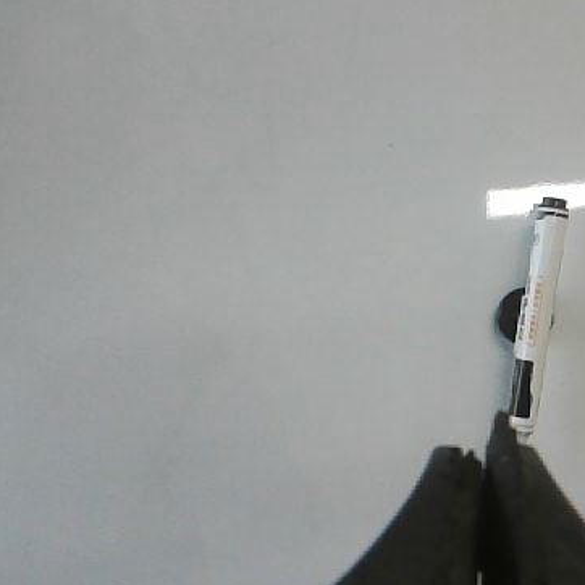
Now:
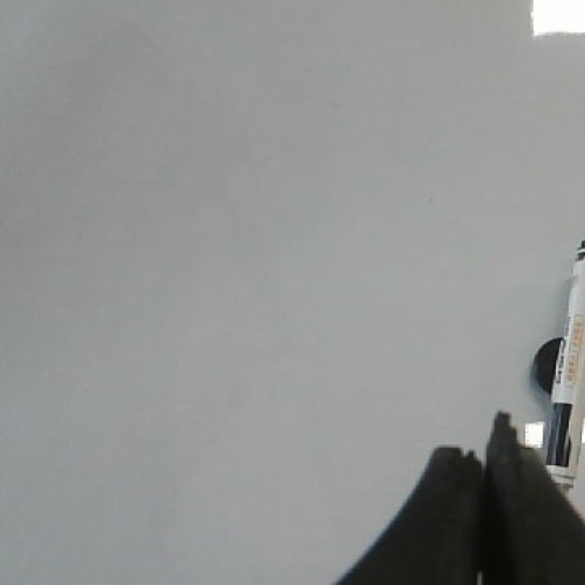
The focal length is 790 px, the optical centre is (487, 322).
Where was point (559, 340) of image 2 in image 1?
[521, 293]
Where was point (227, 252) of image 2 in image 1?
[187, 211]
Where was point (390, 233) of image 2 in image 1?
[351, 185]
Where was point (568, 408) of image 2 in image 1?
[529, 364]
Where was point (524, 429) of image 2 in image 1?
[489, 374]
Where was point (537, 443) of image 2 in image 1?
[501, 386]
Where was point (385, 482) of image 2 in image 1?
[364, 427]
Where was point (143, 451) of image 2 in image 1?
[135, 409]
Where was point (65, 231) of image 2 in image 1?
[18, 194]
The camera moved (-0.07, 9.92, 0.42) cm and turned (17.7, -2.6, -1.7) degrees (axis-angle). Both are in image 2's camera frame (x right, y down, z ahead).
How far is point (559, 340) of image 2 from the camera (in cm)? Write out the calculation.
In image 1: (521, 293)
Lens distortion: small
Corrected for the turn = (521, 293) rotated by (-17.7, 2.6, 1.7) degrees = (556, 544)
Parallax in y = 544 - 340 = 204 px
Pixels from centre = 544 - 322 = 222 px
Depth = (focal length * move down - pixels from centre * move ahead) / parallax = (790 * 9.92 - 222 * 0.42) / 204 = (7836.8 - 93.24) / 204 = 7743.56 / 204 = 38.0 cm
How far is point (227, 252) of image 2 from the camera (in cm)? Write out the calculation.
In image 1: (187, 211)
Lens distortion: small
Corrected for the turn = (187, 211) rotated by (-17.7, 2.6, 1.7) degrees = (226, 449)
Parallax in y = 449 - 252 = 197 px
Pixels from centre = 449 - 322 = 127 px
Depth = (focal length * move down - pixels from centre * move ahead) / parallax = (790 * 9.92 - 127 * 0.42) / 197 = (7836.8 - 53.34) / 197 = 7783.46 / 197 = 39.5 cm
